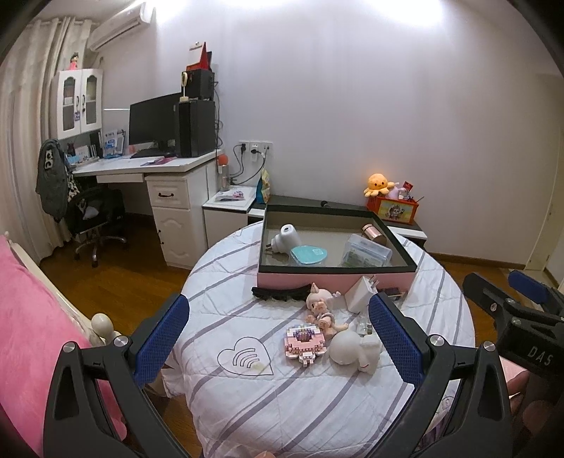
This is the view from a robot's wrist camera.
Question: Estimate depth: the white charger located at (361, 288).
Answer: about 12.2 inches

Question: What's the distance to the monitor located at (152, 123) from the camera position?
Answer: about 51.0 inches

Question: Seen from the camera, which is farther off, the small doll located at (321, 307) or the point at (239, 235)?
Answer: the point at (239, 235)

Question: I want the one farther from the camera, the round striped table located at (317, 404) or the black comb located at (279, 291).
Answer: the black comb

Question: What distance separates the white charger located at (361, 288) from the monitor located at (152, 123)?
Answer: about 67.5 inches

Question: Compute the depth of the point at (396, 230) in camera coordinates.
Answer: about 48.1 inches

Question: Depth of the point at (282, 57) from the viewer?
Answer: about 44.2 inches

